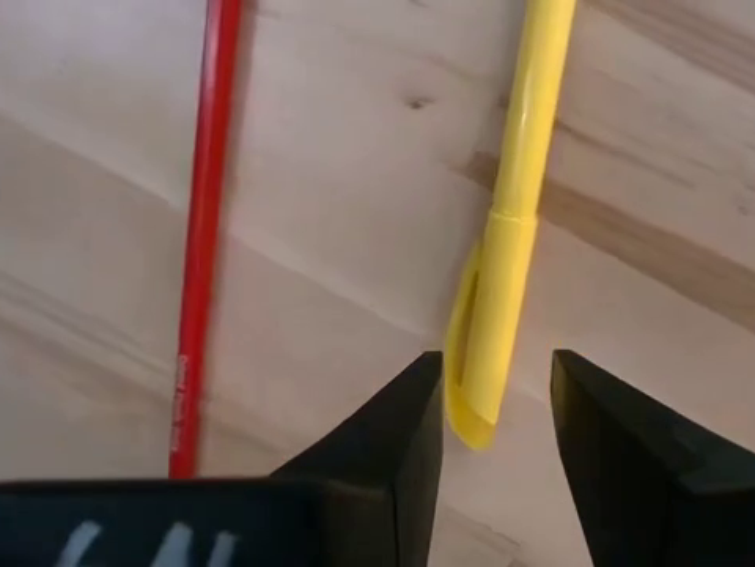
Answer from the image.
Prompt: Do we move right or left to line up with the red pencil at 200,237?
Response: left

